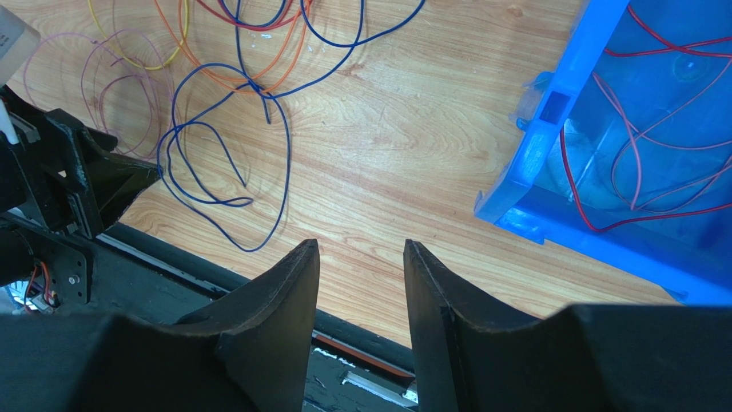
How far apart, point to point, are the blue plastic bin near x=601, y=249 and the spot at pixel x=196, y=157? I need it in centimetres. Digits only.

31.5

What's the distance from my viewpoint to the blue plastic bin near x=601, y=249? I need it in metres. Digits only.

0.194

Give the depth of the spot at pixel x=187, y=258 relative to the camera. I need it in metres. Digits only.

0.373

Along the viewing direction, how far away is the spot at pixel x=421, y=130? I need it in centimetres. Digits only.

26.2

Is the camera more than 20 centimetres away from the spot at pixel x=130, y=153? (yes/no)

Yes.

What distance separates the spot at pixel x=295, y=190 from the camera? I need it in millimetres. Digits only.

307

